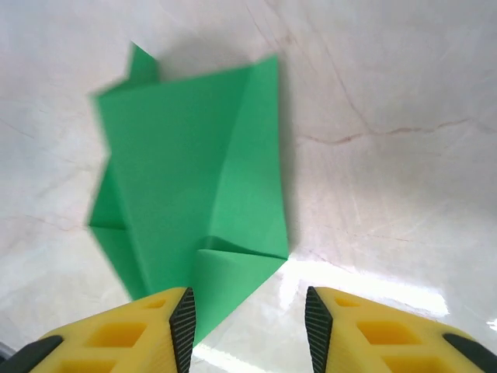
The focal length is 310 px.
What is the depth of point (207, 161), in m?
0.157
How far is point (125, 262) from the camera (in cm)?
16.6
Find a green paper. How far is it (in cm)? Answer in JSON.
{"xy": [189, 207], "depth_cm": 16.1}
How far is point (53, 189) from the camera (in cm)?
23.6
